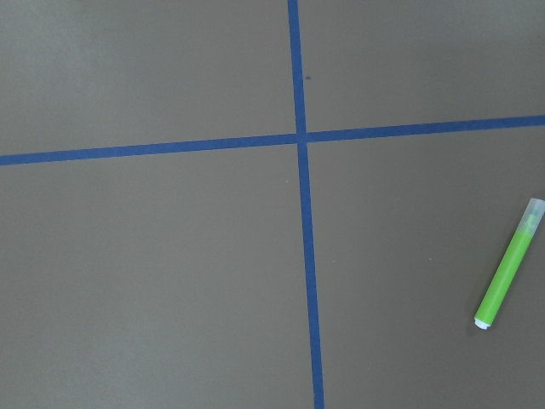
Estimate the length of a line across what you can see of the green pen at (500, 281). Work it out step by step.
True span ≈ 13.7 cm
Opposite edges: (479, 327), (540, 199)
Apparent span = √((540 - 479)² + (327 - 199)²) = 142 px
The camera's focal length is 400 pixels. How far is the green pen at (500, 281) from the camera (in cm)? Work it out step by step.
Depth = focal length × true span / apparent span = 400 × 13.7 / 142 = 38.6 cm
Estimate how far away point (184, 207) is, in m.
0.406
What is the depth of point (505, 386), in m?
0.395
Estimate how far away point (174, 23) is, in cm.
40.3
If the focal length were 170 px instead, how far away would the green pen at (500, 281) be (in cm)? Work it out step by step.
Depth = focal length × true span / apparent span = 170 × 13.7 / 142 = 16.4 cm
